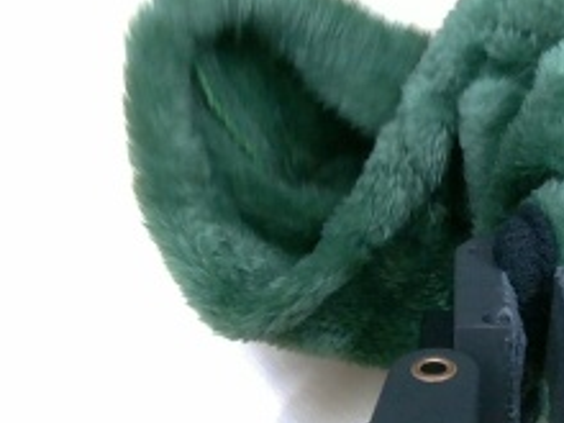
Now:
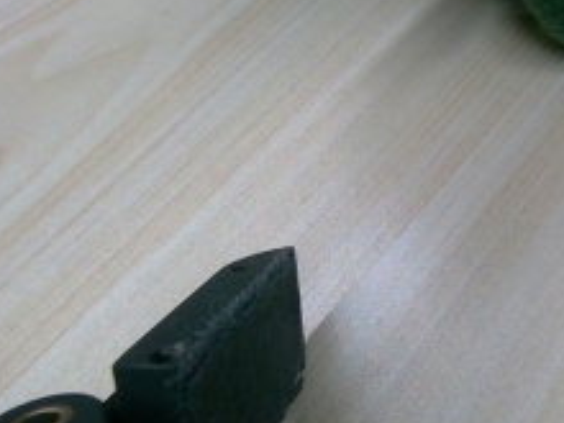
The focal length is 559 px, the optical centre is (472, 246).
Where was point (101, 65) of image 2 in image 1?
out of view
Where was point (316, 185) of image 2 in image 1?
out of view
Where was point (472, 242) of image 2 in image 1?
out of view
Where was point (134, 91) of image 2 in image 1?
out of view
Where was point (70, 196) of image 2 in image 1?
out of view
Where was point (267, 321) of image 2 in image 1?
on the gripper
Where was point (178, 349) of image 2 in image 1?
on the gripper
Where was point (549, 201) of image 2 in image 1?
out of view
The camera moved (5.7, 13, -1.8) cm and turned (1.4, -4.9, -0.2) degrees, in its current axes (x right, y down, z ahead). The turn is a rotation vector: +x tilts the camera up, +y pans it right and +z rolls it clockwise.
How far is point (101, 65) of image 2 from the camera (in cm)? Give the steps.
Match in image 1: out of view, so can't triangulate
Depth by eye ≈ 13.8 cm
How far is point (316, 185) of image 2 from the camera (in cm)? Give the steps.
Match in image 1: out of view, so can't triangulate
Depth by eye ≈ 12.2 cm
